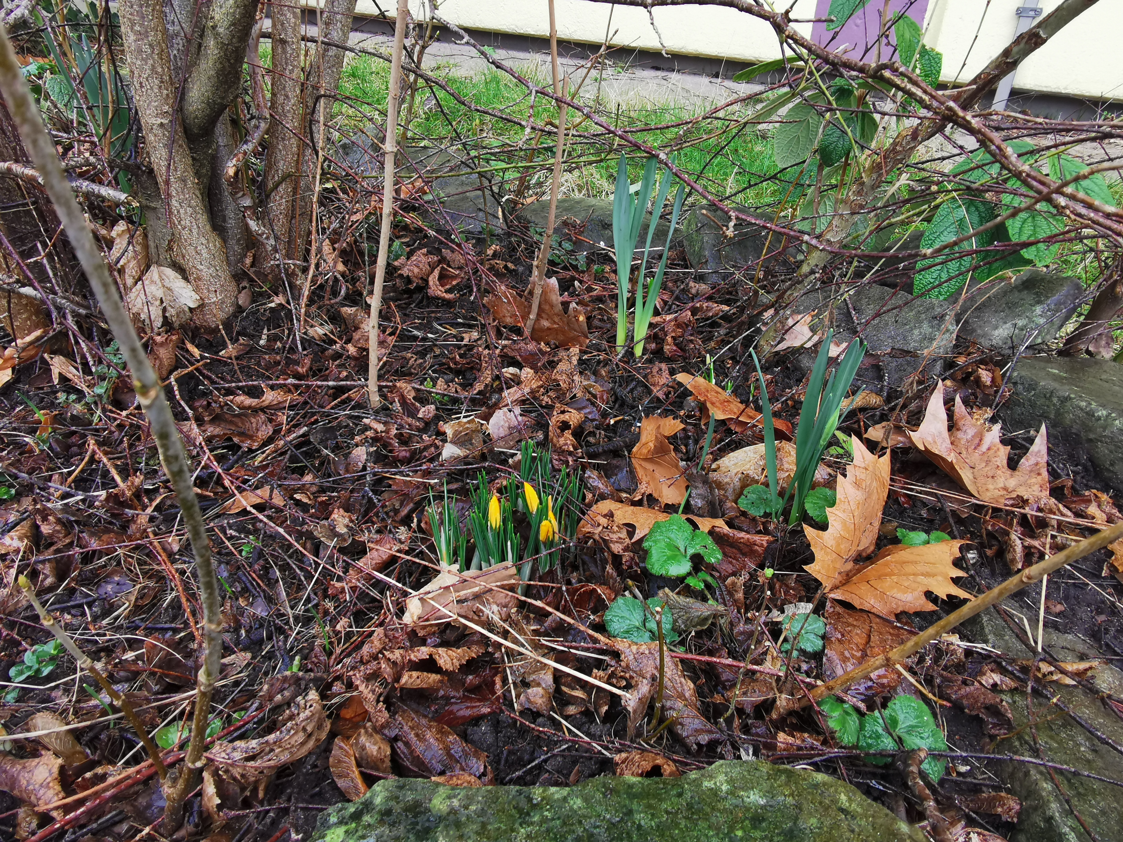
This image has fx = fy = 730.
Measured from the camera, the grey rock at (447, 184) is 128.5 centimetres away.
